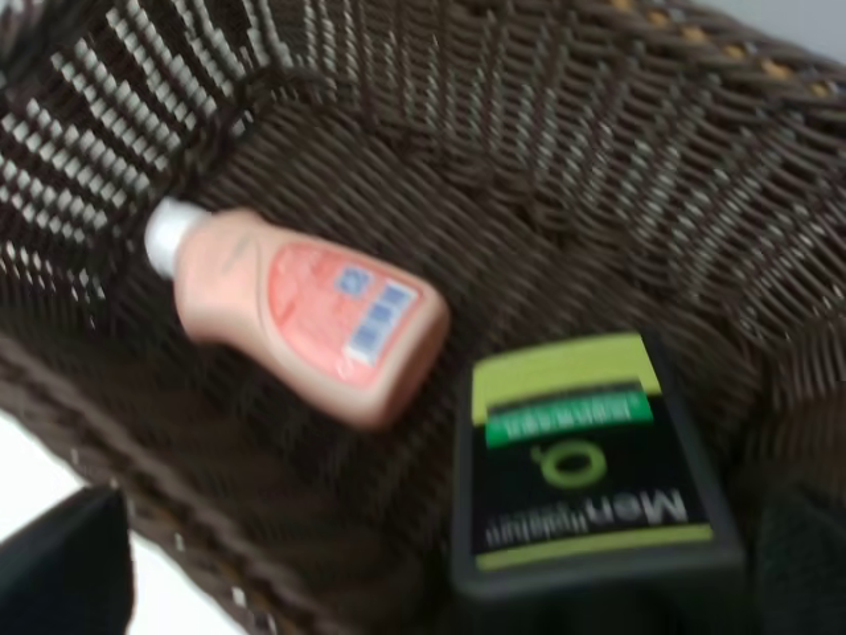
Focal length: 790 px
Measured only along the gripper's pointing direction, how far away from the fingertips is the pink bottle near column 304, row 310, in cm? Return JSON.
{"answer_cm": 13.6}

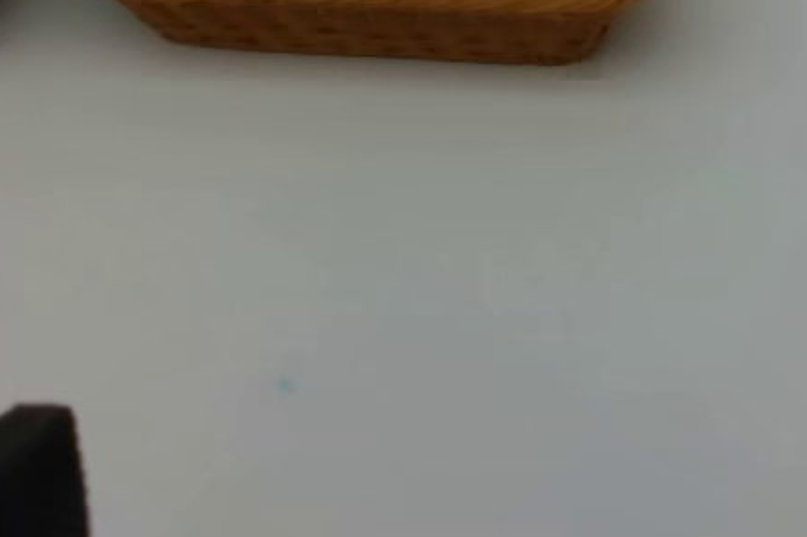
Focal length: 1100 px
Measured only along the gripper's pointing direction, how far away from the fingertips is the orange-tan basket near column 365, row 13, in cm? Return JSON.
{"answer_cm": 40.5}

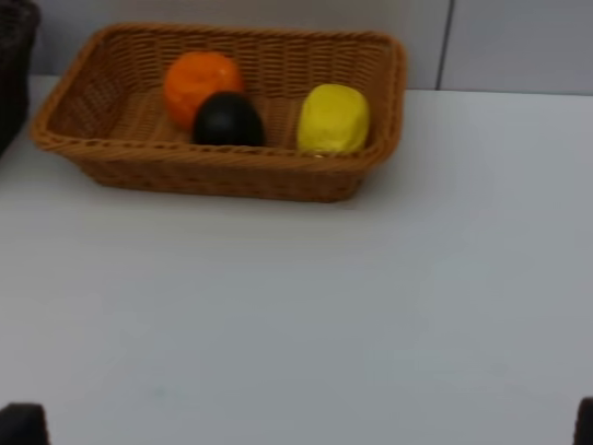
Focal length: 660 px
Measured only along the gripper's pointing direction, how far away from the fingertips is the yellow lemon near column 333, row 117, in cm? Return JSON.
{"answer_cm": 41.8}

